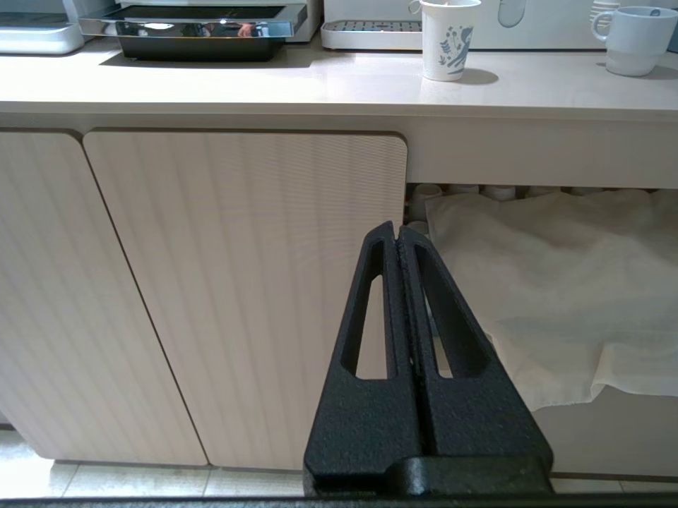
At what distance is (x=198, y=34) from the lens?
24.93 inches

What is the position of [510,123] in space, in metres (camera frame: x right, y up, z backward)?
(0.202, 0.154, -0.535)

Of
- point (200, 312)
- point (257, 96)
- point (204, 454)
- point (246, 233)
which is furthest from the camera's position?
point (204, 454)

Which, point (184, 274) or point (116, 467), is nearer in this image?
point (184, 274)

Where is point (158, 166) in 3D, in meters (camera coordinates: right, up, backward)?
(-0.228, 0.111, -0.595)

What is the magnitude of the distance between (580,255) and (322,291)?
0.46 meters

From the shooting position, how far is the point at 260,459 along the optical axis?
1036 millimetres

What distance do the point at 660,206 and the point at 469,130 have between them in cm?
57.8

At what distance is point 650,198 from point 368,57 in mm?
628

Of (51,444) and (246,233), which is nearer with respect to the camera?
(246,233)

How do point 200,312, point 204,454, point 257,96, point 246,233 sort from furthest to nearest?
point 204,454
point 200,312
point 246,233
point 257,96

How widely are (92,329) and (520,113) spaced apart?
74.9 centimetres

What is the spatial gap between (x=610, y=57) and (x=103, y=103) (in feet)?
2.15

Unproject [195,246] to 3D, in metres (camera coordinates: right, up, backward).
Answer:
(-0.205, 0.011, -0.671)

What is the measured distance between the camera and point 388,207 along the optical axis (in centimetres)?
60.5

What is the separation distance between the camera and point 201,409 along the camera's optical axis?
92.8 centimetres

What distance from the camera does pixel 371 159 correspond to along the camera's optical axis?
0.57 metres

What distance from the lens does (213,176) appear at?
23.52 inches

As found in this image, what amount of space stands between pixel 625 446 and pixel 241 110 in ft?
3.31

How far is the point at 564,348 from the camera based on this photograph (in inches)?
32.89

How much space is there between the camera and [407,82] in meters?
0.59

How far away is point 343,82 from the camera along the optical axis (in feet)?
1.95

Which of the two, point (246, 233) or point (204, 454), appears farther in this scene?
point (204, 454)
